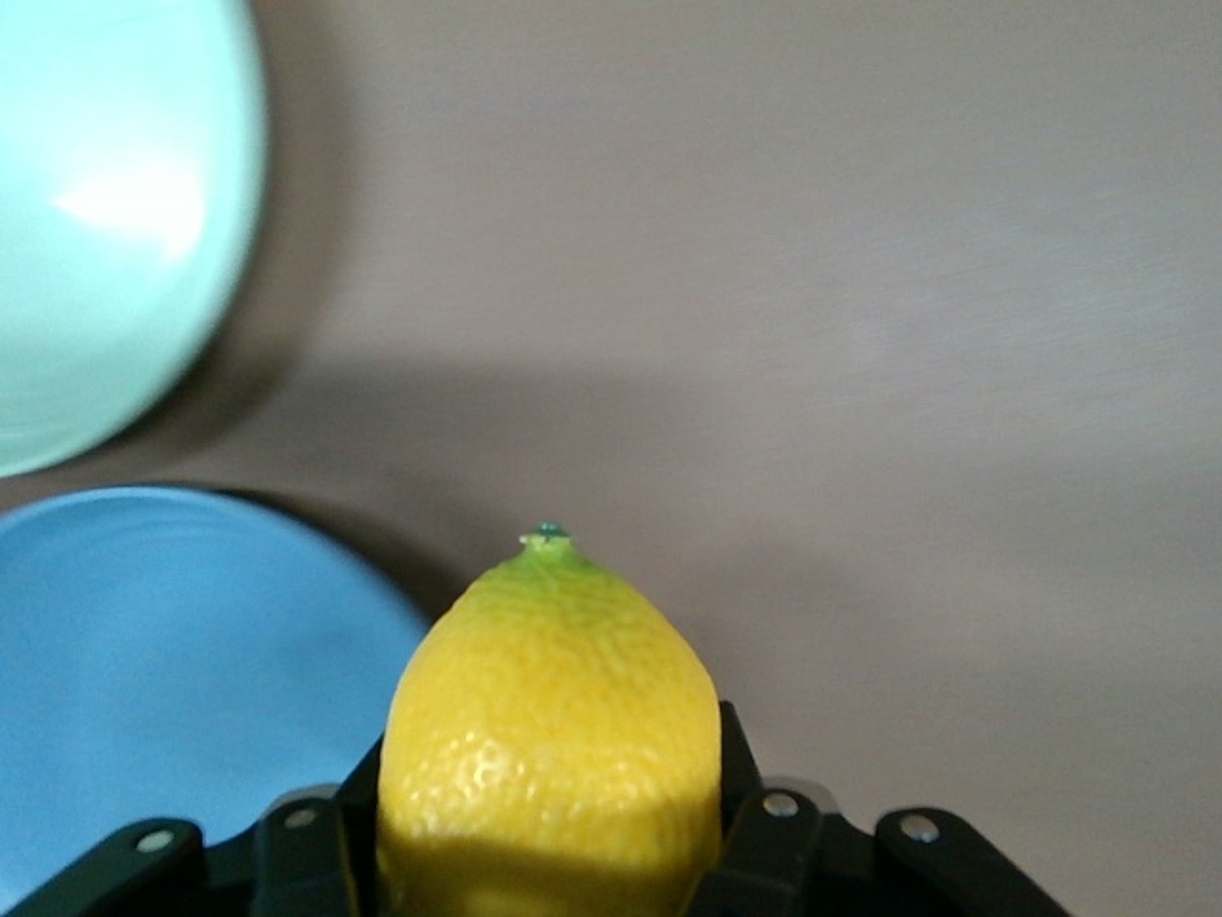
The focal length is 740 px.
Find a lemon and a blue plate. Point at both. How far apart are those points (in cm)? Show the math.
Lemon: at (548, 778), depth ≈ 10.6 cm
Blue plate: at (205, 658), depth ≈ 22.7 cm
Gap across the image ≈ 11.9 cm
Depth gap = 22.7 − 10.6 = 12.1 cm
Straight-line distance = √(gap across the image² + depth gap²) = √(11.9² + 12.1²) = 17.0 cm
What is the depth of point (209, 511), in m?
0.218
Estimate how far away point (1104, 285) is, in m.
0.194
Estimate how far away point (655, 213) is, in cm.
20.4
